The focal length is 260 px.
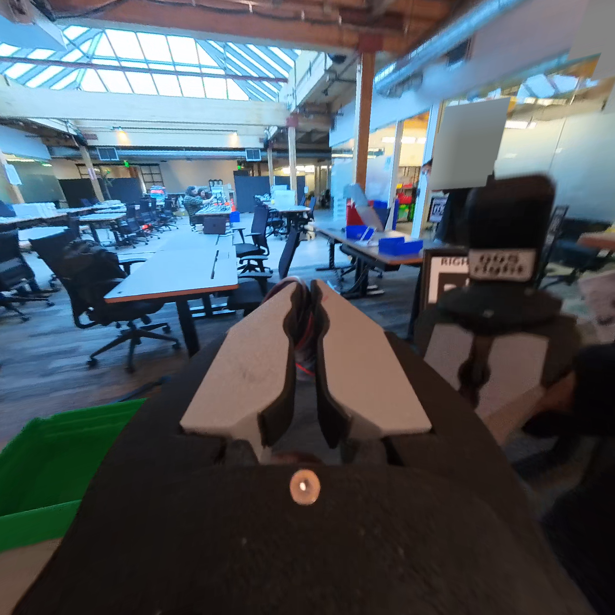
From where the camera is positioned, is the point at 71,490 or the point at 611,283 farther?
the point at 611,283

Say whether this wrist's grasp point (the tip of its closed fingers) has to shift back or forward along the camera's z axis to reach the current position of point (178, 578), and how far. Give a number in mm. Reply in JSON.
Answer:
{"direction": "back", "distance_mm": 113}

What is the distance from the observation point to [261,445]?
2.84 inches

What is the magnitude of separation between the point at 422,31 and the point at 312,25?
1540 mm

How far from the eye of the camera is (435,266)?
77.1 cm

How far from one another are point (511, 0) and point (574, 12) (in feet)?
3.122

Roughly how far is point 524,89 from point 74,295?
5.038m

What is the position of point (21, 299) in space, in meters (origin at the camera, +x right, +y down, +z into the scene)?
(-3.322, -0.091, 2.995)

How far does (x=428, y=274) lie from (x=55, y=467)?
1.026 meters

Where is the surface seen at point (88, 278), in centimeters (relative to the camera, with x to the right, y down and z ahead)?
(-150.2, -20.1, 176.8)

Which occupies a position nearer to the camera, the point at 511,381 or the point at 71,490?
the point at 511,381

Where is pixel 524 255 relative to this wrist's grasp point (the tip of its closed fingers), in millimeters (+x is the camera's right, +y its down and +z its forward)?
(152, -22, 28)

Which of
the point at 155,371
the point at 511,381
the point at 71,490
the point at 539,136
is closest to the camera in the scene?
the point at 511,381

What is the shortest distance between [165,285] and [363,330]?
1805mm

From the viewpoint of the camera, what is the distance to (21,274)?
292.1 cm

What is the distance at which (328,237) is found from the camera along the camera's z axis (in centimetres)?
333.9

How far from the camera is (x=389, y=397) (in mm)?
72

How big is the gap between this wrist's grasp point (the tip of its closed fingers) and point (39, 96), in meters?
7.863

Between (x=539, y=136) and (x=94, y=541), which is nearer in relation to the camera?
(x=94, y=541)

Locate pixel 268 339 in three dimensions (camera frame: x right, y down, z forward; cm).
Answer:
(-1.4, 1.1, 9.1)

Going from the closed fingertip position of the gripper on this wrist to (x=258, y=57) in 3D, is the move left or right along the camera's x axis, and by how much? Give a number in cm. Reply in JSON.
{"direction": "left", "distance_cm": 93.0}

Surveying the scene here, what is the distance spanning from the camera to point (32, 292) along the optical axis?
3479 millimetres

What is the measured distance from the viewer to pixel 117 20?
2.722 m

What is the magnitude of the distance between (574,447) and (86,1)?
5.337 metres

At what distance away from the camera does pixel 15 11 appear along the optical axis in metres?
2.162

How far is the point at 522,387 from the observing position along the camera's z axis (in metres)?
0.130

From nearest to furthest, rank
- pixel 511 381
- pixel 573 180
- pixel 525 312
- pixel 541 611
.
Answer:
pixel 541 611
pixel 511 381
pixel 525 312
pixel 573 180
